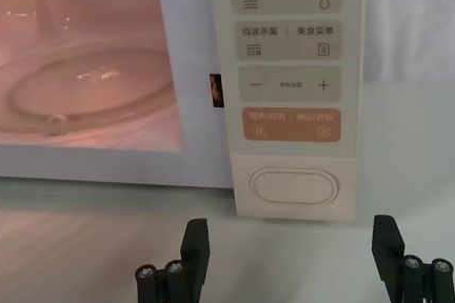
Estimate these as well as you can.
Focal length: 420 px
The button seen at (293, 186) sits 0.267m from the camera.
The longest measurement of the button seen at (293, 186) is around 0.057m.
